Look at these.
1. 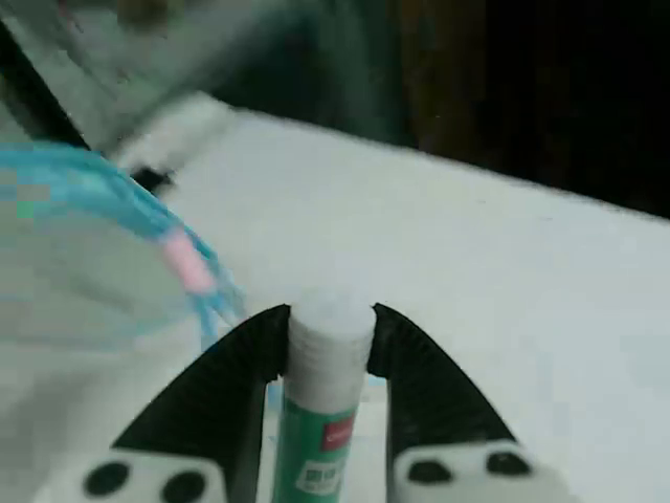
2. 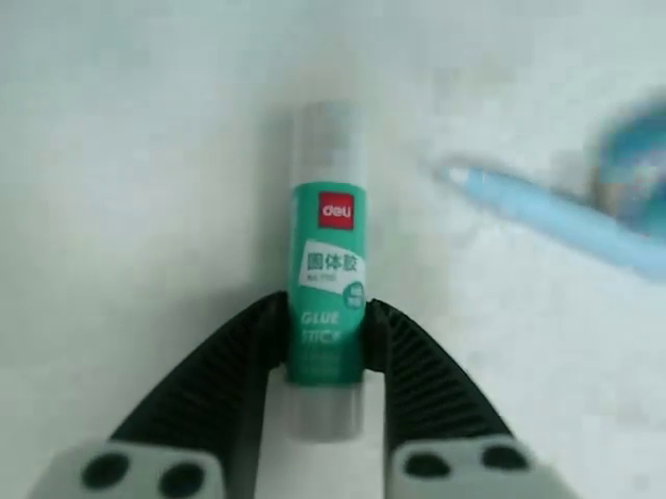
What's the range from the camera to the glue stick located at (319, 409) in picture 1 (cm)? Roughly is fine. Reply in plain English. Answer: The distance between the lens and the glue stick located at (319, 409) in picture 1 is 13cm.
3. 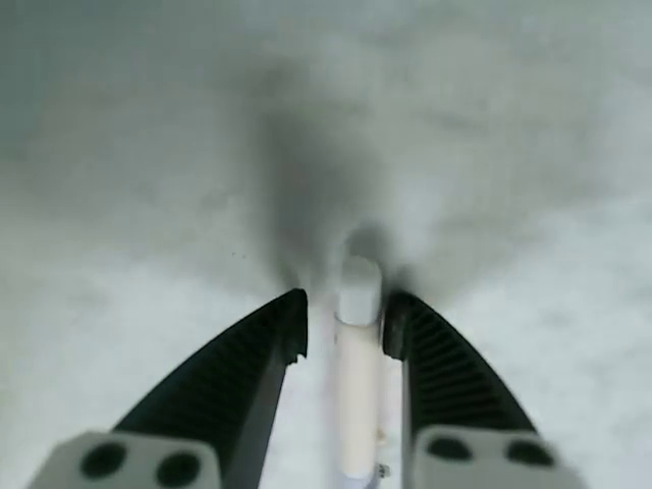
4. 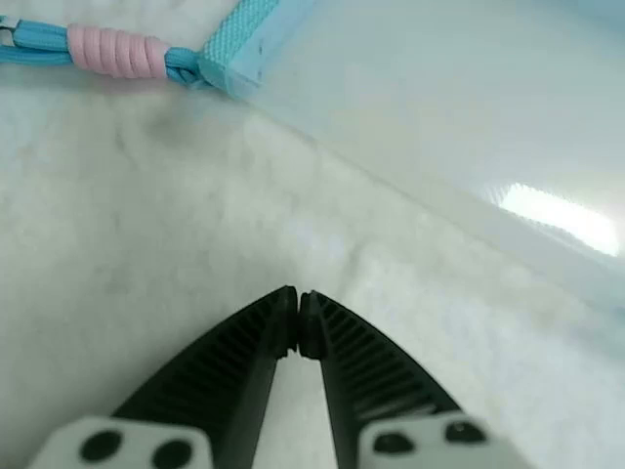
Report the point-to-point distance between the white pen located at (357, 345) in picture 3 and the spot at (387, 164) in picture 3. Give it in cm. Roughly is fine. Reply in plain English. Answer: Taking depth into account, the white pen located at (357, 345) in picture 3 and the spot at (387, 164) in picture 3 are 6cm apart.
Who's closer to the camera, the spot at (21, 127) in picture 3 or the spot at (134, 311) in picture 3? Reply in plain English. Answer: Of the spot at (134, 311) in picture 3 and the spot at (21, 127) in picture 3, the one nearer the lens is the spot at (21, 127) in picture 3.
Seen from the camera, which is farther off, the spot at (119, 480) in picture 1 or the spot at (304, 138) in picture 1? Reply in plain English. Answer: When the spot at (119, 480) in picture 1 and the spot at (304, 138) in picture 1 are compared by camera distance, the farther is the spot at (304, 138) in picture 1.
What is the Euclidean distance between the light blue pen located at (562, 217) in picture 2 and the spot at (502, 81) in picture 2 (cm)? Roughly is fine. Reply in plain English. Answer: Straight-line distance, the light blue pen located at (562, 217) in picture 2 to the spot at (502, 81) in picture 2: 6cm.
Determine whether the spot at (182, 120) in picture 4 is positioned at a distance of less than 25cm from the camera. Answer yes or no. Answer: Yes
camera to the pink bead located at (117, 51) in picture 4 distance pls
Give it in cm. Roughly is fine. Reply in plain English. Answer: The camera depth at the pink bead located at (117, 51) in picture 4 is 16cm.
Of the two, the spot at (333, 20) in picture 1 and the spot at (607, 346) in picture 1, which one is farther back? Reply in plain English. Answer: From the camera's viewpoint, the farther of the spot at (333, 20) in picture 1 and the spot at (607, 346) in picture 1 is the spot at (333, 20) in picture 1.
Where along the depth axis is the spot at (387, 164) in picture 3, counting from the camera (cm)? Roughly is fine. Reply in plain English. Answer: The distance from the camera to the spot at (387, 164) in picture 3 is 13cm.
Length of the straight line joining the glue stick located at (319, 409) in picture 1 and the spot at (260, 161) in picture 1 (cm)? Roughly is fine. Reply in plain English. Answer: The segment joining the glue stick located at (319, 409) in picture 1 and the spot at (260, 161) in picture 1 has a length of 42cm.
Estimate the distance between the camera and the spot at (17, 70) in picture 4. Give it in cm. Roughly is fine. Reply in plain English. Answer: The camera depth at the spot at (17, 70) in picture 4 is 16cm.
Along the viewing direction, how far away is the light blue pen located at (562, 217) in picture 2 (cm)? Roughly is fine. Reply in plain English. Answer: The light blue pen located at (562, 217) in picture 2 sits 17cm from the camera.
